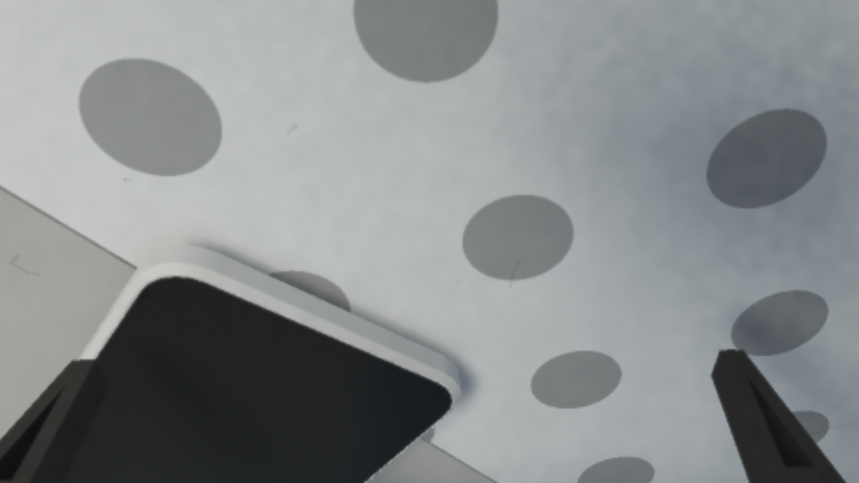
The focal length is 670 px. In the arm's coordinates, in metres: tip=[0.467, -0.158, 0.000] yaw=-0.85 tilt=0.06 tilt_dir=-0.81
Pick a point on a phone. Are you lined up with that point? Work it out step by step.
Phone: at (221, 438)
Going straight down, the gripper lands at: (409, 277)
Error right in the image: about -0.046 m
Error up in the image: about -0.038 m
Image right, in the arm's axes = (cos(yaw), sin(yaw)) = (cos(-0.85), sin(-0.85)) = (0.660, -0.751)
Image up, in the arm's axes = (-sin(yaw), cos(yaw)) = (0.751, 0.660)
Move = error right * image right + error up * image up = -0.046 * (0.660, -0.751) + (-0.038) * (0.751, 0.660) = (-0.059, 0.009) m
Target = tip + move = (0.467, -0.158) + (-0.059, 0.009) = (0.408, -0.149) m
Distance to move = sqrt((-0.059)^2 + 0.009^2) = 0.060 m
Lined up (within 0.02 m)? 0.060 >= 0.02, so no
